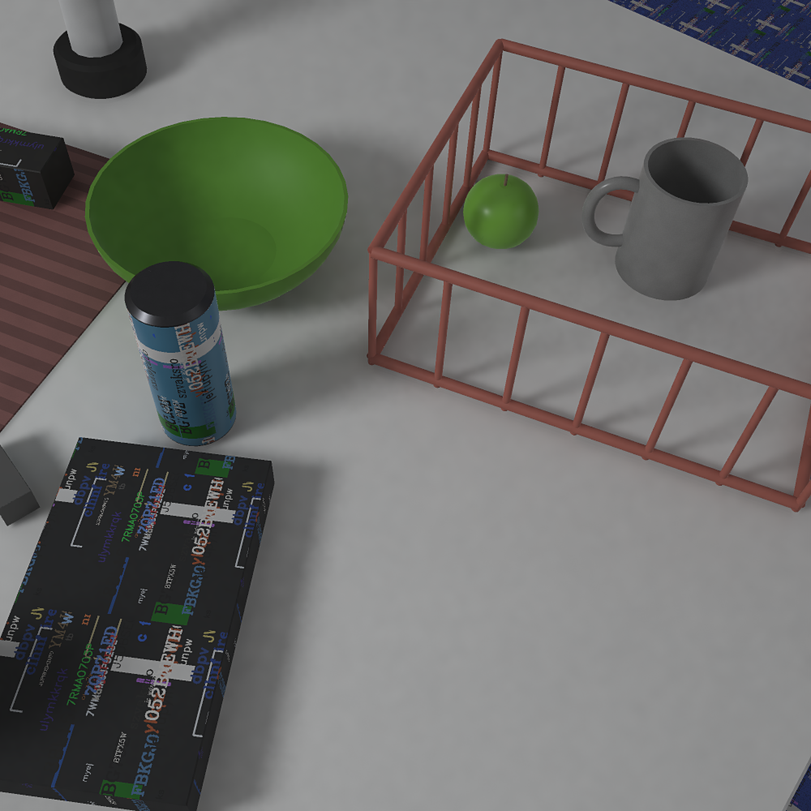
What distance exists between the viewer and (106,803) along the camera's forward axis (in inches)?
20.30

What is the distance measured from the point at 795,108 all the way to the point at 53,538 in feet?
2.524

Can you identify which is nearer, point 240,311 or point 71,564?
point 71,564

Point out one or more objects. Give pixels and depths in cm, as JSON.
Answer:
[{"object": "mug", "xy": [667, 225], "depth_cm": 70.4}, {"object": "can", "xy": [182, 350], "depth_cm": 57.7}]

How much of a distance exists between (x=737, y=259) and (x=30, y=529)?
58.3cm

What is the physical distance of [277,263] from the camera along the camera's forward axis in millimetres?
760

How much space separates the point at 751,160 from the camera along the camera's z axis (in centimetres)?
86.9

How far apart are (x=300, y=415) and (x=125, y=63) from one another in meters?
0.407

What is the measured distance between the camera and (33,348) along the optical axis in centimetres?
70.7

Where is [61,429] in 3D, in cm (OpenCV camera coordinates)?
(-24.0, 1.7, 66.8)

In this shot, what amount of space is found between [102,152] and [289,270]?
0.229 meters

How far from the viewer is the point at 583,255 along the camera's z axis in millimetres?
788

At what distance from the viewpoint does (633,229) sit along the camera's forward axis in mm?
736

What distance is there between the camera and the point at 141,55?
885 mm

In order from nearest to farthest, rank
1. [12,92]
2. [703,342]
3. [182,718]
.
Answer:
1. [182,718]
2. [703,342]
3. [12,92]

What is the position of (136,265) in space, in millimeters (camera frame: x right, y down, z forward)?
(-207, -108, 736)

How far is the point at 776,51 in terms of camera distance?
2480mm

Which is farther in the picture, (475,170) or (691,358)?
(475,170)
